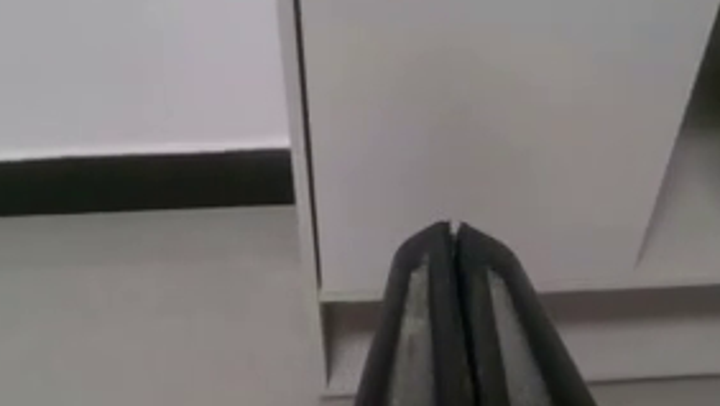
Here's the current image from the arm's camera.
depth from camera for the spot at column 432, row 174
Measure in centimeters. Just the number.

49.7

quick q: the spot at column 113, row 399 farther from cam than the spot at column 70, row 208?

No.

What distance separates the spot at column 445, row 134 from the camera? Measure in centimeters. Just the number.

47.8

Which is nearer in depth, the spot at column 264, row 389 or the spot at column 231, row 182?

spot at column 264, row 389

